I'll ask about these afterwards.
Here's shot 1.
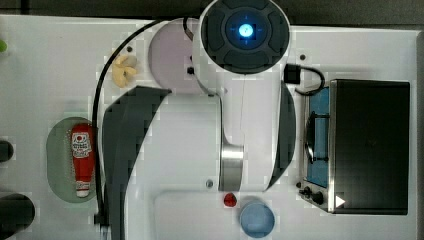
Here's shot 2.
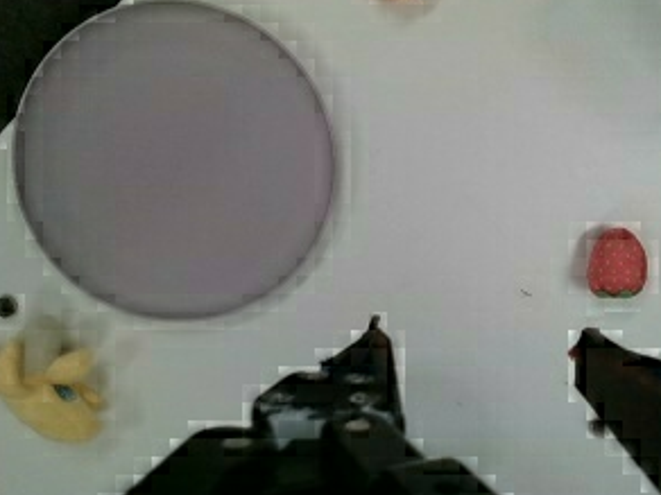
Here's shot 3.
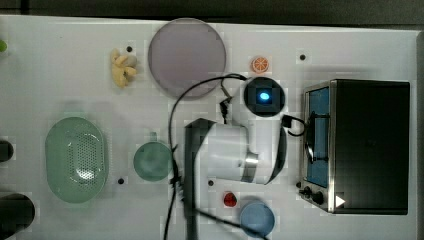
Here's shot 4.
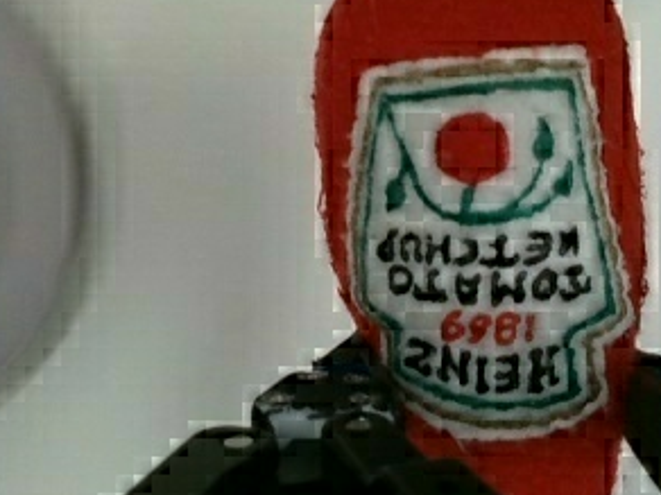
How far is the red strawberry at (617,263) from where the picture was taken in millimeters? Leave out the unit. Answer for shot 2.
533
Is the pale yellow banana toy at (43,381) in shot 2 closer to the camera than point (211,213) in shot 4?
No.
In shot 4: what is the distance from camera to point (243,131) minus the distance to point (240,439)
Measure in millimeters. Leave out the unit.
192
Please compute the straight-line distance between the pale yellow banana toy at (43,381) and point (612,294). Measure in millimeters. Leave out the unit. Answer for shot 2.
438
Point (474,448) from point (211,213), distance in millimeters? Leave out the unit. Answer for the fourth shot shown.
185
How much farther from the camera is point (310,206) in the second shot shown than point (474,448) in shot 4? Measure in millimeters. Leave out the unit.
405
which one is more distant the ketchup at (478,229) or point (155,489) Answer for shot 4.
ketchup at (478,229)
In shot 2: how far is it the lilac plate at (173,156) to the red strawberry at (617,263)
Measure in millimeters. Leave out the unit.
348
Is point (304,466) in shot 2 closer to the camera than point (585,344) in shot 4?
Yes.
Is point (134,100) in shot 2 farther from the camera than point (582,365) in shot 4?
Yes.
